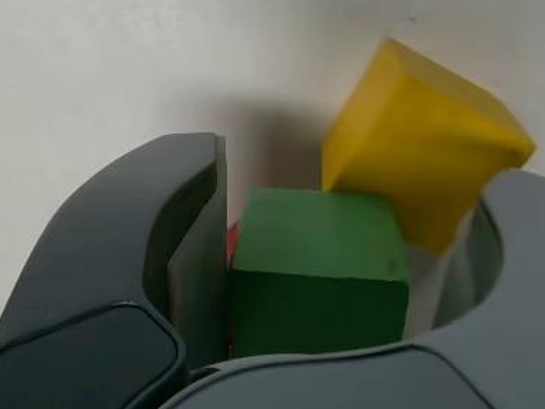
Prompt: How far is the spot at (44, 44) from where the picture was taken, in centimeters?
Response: 17.9 centimeters

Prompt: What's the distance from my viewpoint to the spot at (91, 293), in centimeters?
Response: 7.6 centimeters

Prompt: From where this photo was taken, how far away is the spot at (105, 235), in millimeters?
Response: 86 millimeters

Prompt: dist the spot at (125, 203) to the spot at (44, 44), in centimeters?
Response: 11.4 centimeters

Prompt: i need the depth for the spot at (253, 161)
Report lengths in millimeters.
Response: 196 millimeters

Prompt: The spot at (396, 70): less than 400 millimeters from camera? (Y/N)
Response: Y

